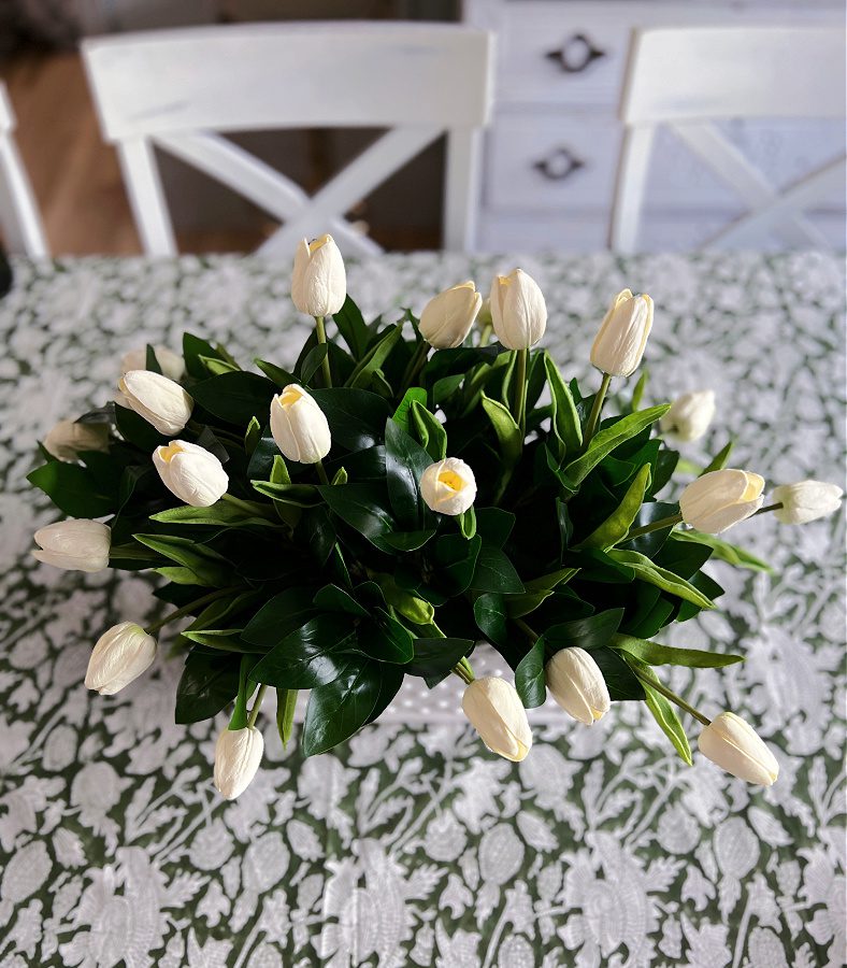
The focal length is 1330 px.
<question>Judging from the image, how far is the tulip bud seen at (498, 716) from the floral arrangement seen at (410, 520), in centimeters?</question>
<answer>About 15.0 cm</answer>
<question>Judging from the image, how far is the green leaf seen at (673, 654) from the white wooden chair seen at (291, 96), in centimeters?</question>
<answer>About 84.9 cm</answer>
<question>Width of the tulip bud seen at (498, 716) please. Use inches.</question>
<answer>About 1.4 in</answer>
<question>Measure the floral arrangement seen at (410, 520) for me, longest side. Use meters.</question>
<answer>About 0.560 m</answer>
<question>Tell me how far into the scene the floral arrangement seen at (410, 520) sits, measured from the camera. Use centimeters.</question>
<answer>About 91.5 cm</answer>
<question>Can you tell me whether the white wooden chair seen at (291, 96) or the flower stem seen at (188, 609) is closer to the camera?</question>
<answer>The flower stem</answer>
